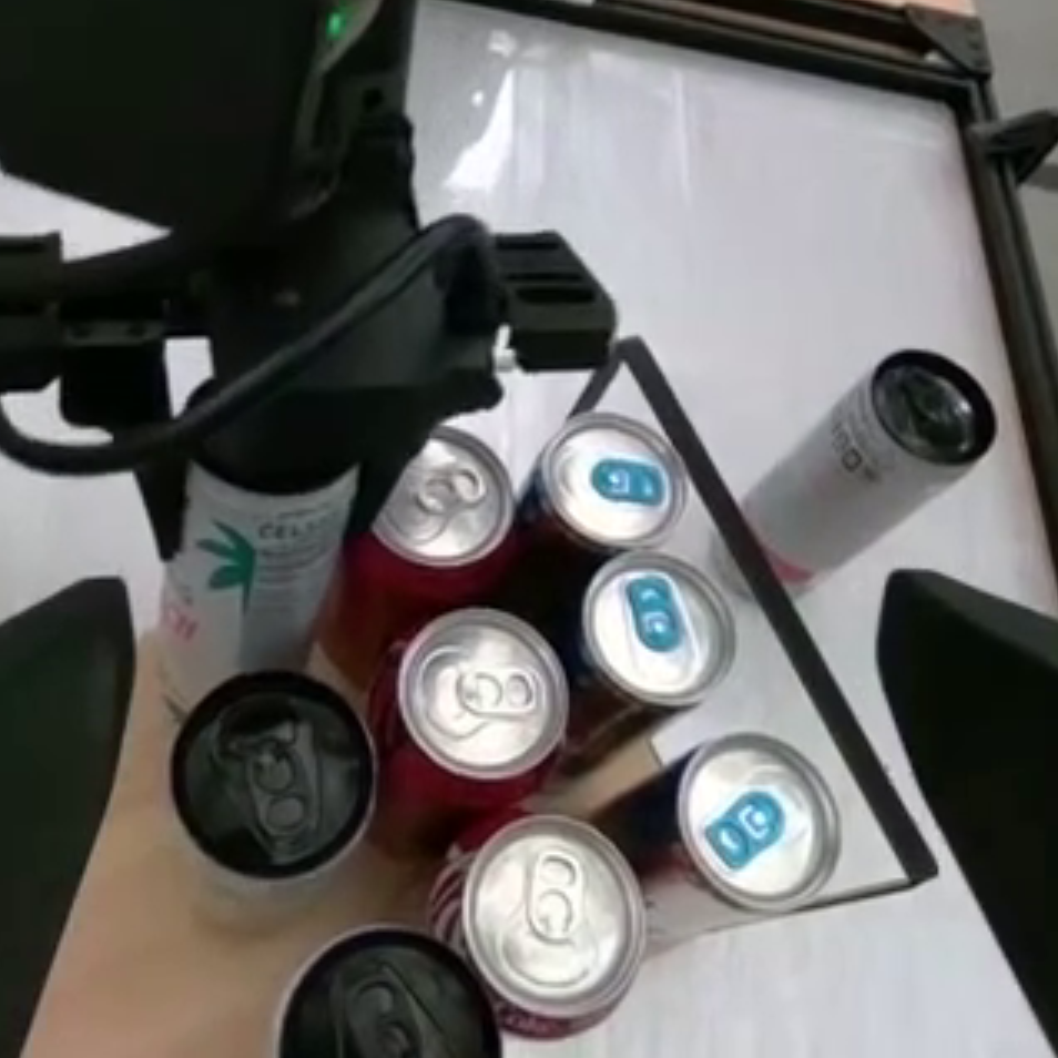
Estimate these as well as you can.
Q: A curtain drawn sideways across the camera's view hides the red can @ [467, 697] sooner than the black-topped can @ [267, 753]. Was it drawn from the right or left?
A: right
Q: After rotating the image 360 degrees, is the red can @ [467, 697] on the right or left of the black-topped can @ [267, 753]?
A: right
